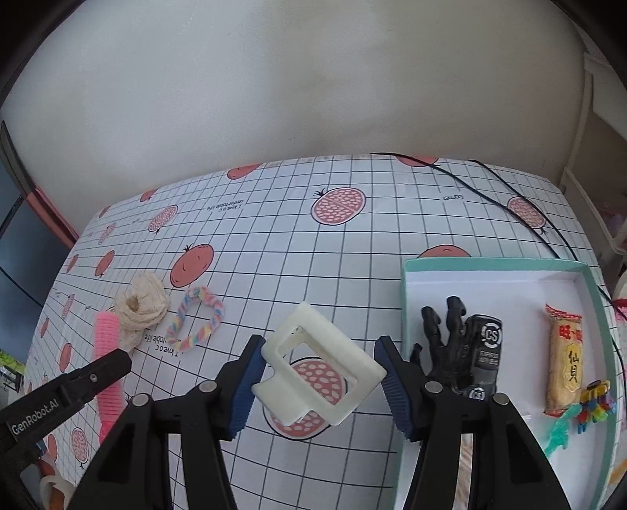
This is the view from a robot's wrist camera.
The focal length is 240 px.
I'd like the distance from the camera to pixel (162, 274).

11.2 in

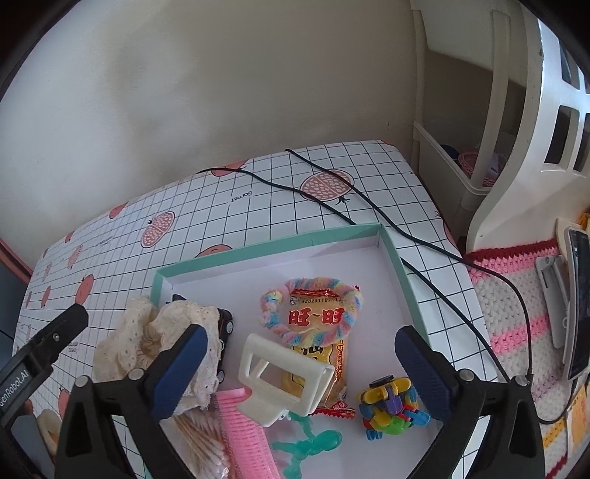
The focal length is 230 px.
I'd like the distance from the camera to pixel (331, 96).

12.7 in

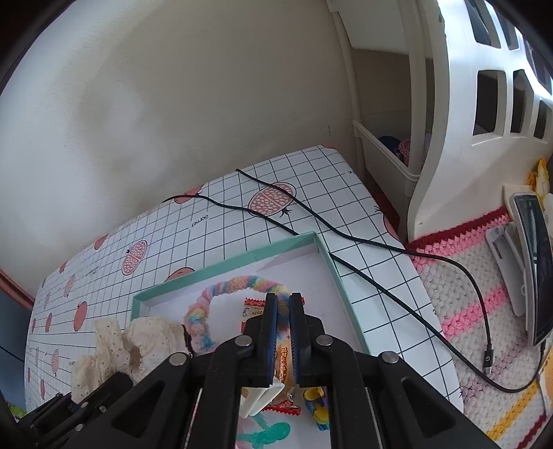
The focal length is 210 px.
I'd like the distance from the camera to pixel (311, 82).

12.1 in

